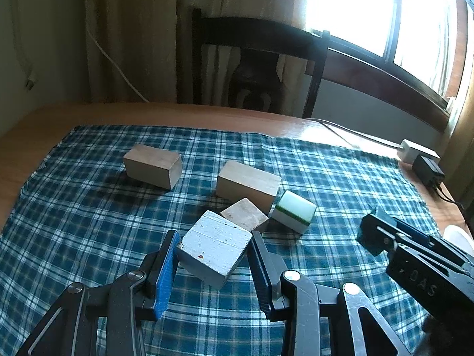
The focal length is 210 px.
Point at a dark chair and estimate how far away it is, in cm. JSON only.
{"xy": [259, 64], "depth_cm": 52.2}
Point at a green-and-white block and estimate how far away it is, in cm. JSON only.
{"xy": [294, 211], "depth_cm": 18.5}
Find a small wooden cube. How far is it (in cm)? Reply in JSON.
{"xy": [245, 214], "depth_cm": 16.9}
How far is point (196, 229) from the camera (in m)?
0.107
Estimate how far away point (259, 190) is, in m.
0.190
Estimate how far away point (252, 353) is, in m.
0.108
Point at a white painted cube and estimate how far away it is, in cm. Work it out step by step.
Location: (214, 249)
Edges: (187, 231), (237, 264)
Size in pixels = √((237 − 187)² + (264 − 231)²) = 60 px
Physical size ≈ 3.1 cm
Distance from the camera = focal length × physical size / size in pixels = 210 × 3.1 / 60 = 10.8 cm
